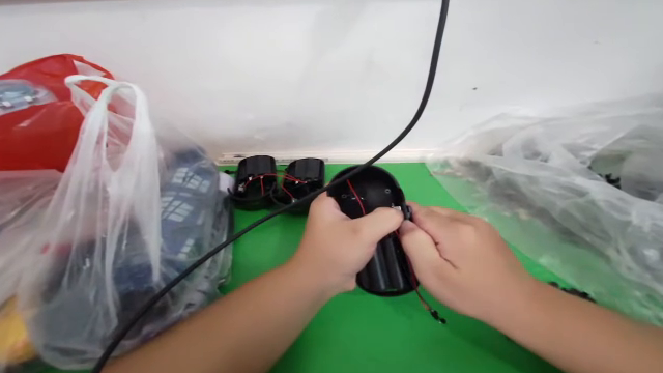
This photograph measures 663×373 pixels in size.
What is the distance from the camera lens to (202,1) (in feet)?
1.047

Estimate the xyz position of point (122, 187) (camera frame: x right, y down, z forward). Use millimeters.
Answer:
(-135, -1, 221)

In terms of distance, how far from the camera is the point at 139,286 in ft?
0.822

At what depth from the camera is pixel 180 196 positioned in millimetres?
354

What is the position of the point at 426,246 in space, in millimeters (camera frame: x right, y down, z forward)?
(70, 57, 254)

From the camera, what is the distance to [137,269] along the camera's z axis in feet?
0.808

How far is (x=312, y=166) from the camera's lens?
473mm

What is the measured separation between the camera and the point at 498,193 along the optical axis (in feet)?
1.377

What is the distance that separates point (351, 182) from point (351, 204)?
0.032 meters

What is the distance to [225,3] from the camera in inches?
12.56

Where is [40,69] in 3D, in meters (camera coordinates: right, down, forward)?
(-0.355, -0.189, 0.381)

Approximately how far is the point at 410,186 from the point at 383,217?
39.0 centimetres

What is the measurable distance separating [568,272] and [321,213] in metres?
0.260

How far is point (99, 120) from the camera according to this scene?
232 millimetres

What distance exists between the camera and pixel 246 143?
531 millimetres

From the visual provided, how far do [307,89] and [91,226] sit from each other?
11.92 inches
